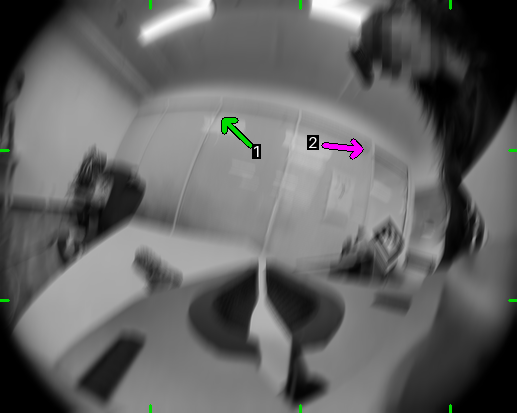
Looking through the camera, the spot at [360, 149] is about 1.3m away.
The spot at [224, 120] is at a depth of 1.4m.
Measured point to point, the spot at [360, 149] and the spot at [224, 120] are 1.8m apart.
